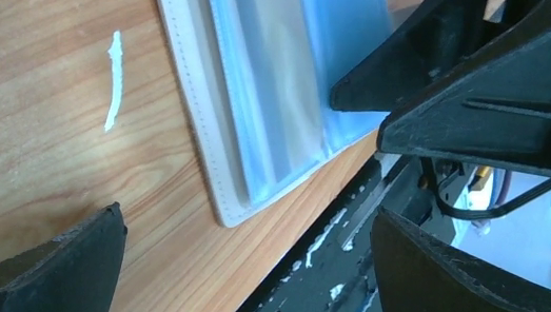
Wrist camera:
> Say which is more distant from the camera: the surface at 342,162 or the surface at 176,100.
the surface at 342,162
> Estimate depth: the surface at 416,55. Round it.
approx. 23 centimetres
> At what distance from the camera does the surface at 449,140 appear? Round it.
approx. 19 centimetres
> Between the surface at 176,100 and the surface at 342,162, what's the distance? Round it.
approx. 12 centimetres
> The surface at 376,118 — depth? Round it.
approx. 27 centimetres
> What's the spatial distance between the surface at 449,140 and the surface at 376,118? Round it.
approx. 9 centimetres
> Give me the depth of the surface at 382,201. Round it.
approx. 30 centimetres
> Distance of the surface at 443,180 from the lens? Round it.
approx. 34 centimetres
